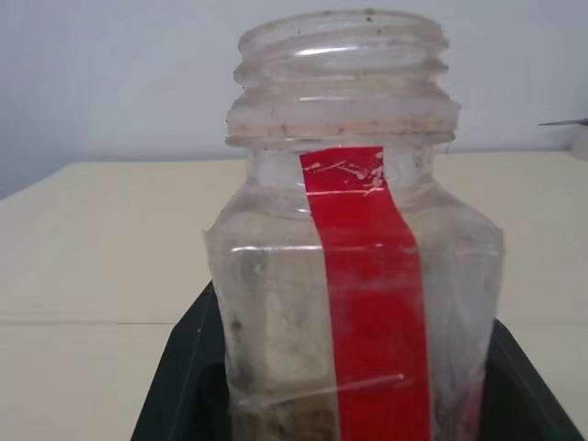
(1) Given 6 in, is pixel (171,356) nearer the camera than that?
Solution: yes
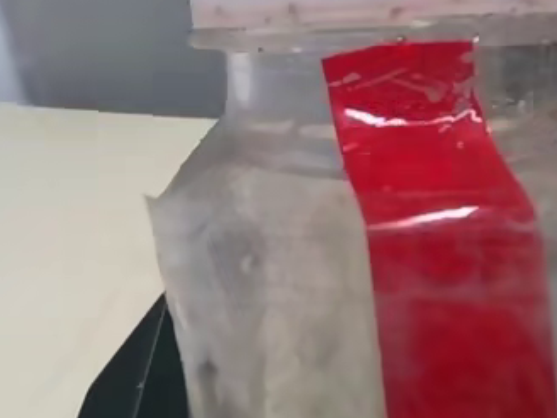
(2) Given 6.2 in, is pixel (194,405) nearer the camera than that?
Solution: yes
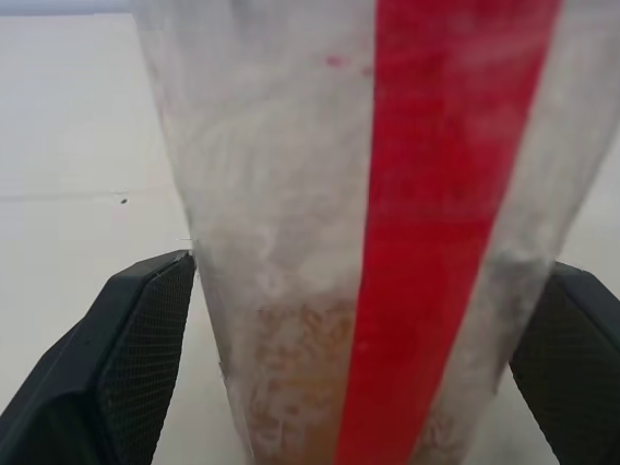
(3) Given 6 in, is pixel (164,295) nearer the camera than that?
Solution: yes
